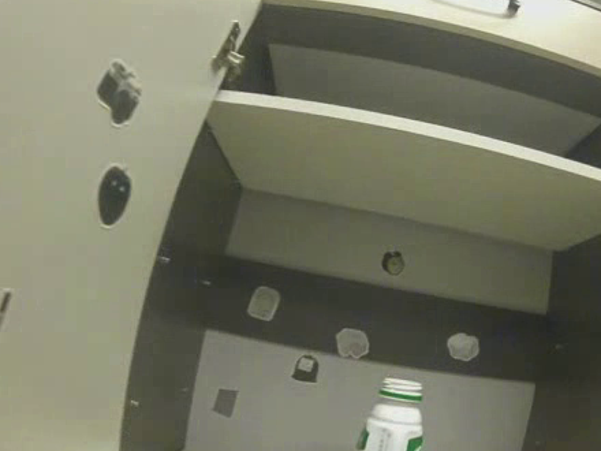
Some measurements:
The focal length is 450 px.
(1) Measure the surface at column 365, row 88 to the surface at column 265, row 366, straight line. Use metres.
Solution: 0.457 metres
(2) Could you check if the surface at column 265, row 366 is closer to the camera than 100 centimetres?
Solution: Yes
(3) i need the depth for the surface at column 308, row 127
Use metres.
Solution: 0.420 metres
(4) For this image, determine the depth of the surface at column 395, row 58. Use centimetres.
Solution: 49.9 centimetres
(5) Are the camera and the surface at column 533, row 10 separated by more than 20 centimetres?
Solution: Yes
